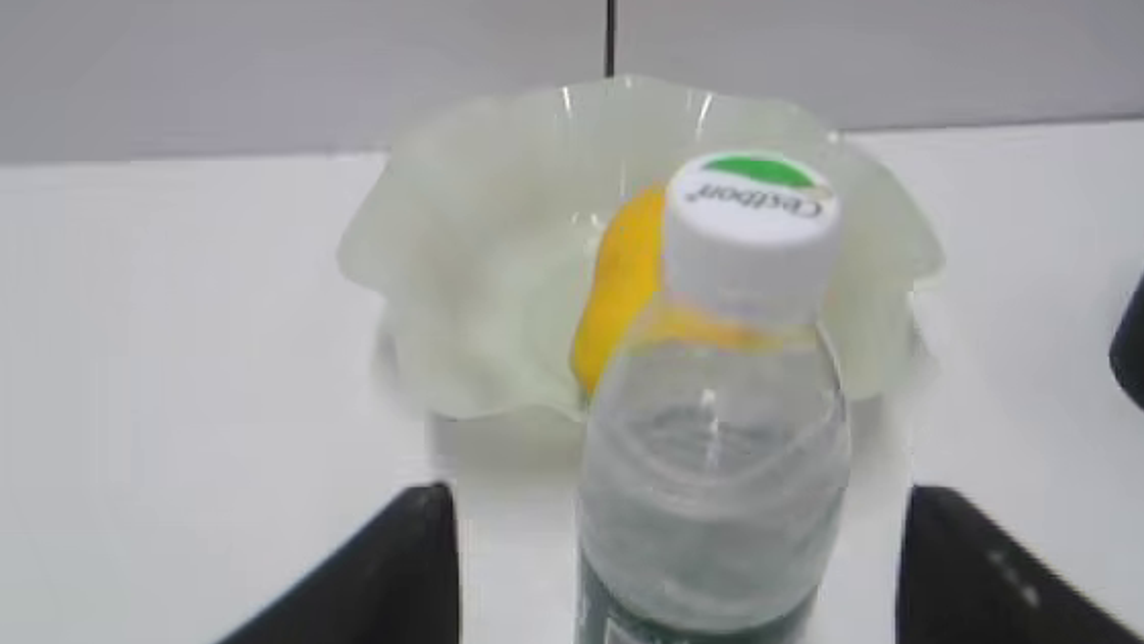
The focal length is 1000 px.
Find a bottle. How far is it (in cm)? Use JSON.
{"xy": [718, 451], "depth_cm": 19.5}
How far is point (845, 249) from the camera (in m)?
0.391
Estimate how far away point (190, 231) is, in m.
0.432
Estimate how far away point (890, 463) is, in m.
0.350
